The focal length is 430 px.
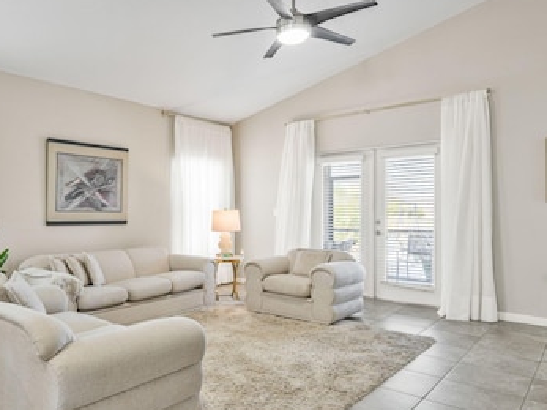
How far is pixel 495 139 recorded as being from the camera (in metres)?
5.64

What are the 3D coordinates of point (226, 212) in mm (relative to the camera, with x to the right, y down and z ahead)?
(-748, 107, 6310)

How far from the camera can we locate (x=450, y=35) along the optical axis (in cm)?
588

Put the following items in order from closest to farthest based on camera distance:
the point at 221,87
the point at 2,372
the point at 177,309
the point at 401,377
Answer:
the point at 2,372 → the point at 401,377 → the point at 177,309 → the point at 221,87

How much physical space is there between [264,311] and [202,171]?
2.60 metres

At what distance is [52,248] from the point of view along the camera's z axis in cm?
457

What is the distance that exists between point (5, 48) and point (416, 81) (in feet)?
16.3

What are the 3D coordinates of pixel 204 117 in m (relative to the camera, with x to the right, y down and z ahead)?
(-1.19, -1.44, 6.97)

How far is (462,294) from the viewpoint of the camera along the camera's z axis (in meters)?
5.56

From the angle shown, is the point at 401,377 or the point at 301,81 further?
the point at 301,81

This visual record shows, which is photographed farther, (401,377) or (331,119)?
(331,119)

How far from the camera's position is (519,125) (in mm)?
5520

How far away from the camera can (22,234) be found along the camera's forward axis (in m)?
4.26

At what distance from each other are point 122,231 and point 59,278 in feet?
6.72

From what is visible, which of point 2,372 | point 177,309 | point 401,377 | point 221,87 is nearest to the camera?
point 2,372

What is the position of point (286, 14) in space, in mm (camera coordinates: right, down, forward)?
(58, -1452, 3389)

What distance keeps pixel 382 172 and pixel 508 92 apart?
1628 millimetres

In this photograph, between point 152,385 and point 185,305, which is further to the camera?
point 185,305

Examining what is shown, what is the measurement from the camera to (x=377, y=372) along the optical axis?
355 centimetres

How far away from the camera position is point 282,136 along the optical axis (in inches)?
279

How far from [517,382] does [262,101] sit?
488 cm

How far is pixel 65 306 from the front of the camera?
307cm

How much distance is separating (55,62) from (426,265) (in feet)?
17.0
